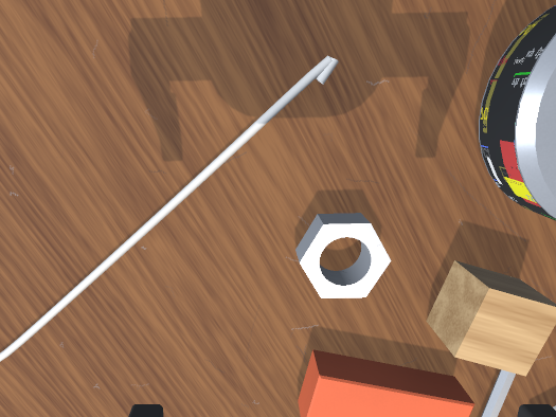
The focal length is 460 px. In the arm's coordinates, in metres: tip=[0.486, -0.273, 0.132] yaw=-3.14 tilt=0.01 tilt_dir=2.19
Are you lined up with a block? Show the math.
Block: at (383, 403)
Going straight down, the gripper lands at: (299, 278)
Offset right in the picture ≈ 0.036 m
Offset up in the picture ≈ -0.050 m
Picture right, in the arm's axes = (cos(yaw), sin(yaw)) = (cos(-3.14), sin(-3.14)) = (-1.000, -0.002)
Picture up, in the arm's axes = (-sin(yaw), cos(yaw)) = (0.002, -1.000)
Move = offset right × picture right + offset up × picture up = 0.036 × (-1.000, -0.002) + (-0.050) × (0.002, -1.000) = (-0.036, 0.050) m
Target = tip + move = (0.486, -0.273) + (-0.036, 0.050) = (0.450, -0.223) m
Distance to move = √((-0.036)² + 0.050²) = 0.062 m
Lined up (within 0.02 m)? 0.062 ≥ 0.02, so no
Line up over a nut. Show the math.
Nut: at (356, 273)
Going straight down, the gripper lands at: (299, 278)
Offset right in the picture ≈ 0.023 m
Offset up in the picture ≈ 0.006 m
Picture right, in the arm's axes = (cos(yaw), sin(yaw)) = (cos(-3.14), sin(-3.14)) = (-1.000, -0.002)
Picture up, in the arm's axes = (-sin(yaw), cos(yaw)) = (0.002, -1.000)
Move = offset right × picture right + offset up × picture up = 0.023 × (-1.000, -0.002) + 0.006 × (0.002, -1.000) = (-0.023, -0.006) m
Target = tip + move = (0.486, -0.273) + (-0.023, -0.006) = (0.463, -0.279) m
Distance to move = √((-0.023)² + (-0.006)²) = 0.024 m
Lined up already (within 0.02 m)? 0.024 ≥ 0.02, so no
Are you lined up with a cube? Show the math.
Cube: at (492, 319)
Going straight down, the gripper lands at: (299, 278)
Offset right in the picture ≈ 0.071 m
Offset up in the picture ≈ -0.005 m
Picture right, in the arm's axes = (cos(yaw), sin(yaw)) = (cos(-3.14), sin(-3.14)) = (-1.000, -0.002)
Picture up, in the arm's axes = (-sin(yaw), cos(yaw)) = (0.002, -1.000)
Move = offset right × picture right + offset up × picture up = 0.071 × (-1.000, -0.002) + (-0.005) × (0.002, -1.000) = (-0.071, 0.005) m
Target = tip + move = (0.486, -0.273) + (-0.071, 0.005) = (0.415, -0.268) m
Distance to move = √((-0.071)² + 0.005²) = 0.071 m
Lined up (within 0.02 m)? 0.071 ≥ 0.02, so no
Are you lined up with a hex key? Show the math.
Hex key: at (492, 409)
Going straight down, the gripper lands at: (299, 278)
Offset right in the picture ≈ 0.094 m
Offset up in the picture ≈ -0.066 m
Picture right, in the arm's axes = (cos(yaw), sin(yaw)) = (cos(-3.14), sin(-3.14)) = (-1.000, -0.002)
Picture up, in the arm's axes = (-sin(yaw), cos(yaw)) = (0.002, -1.000)
Move = offset right × picture right + offset up × picture up = 0.094 × (-1.000, -0.002) + (-0.066) × (0.002, -1.000) = (-0.094, 0.066) m
Target = tip + move = (0.486, -0.273) + (-0.094, 0.066) = (0.392, -0.207) m
Distance to move = √((-0.094)² + 0.066²) = 0.115 m
Lined up (within 0.02 m)? 0.115 ≥ 0.02, so no
